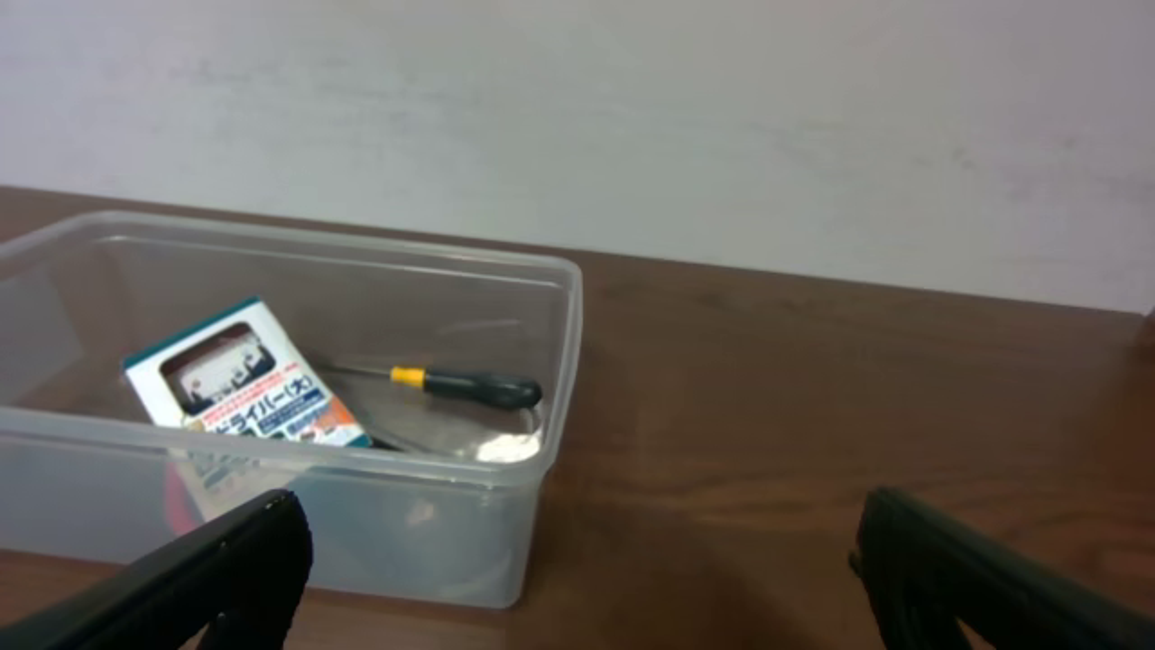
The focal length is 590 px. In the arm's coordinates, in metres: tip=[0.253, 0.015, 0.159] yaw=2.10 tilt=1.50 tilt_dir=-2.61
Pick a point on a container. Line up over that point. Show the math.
Container: pixel (118, 277)
Going straight down, the gripper lands: below the image
Gap right in the image ≈ -0.282 m
Gap up in the image ≈ 0.263 m
Image right, in the arm's axes = (cos(yaw), sin(yaw)) = (cos(2.10), sin(2.10)) = (-0.505, 0.863)
Image up, in the arm's axes = (-sin(yaw), cos(yaw)) = (-0.863, -0.505)
Move = gap right × image right + gap up × image up = -0.282 × (-0.505, 0.863) + 0.263 × (-0.863, -0.505) = (-0.085, -0.376) m
New position = tip + move = (0.253, 0.015) + (-0.085, -0.376) = (0.168, -0.361) m
Length of the move = √((-0.085)² + (-0.376)²) = 0.385 m
Lined up already (within 0.02 m)? 0.385 ≥ 0.02, so no
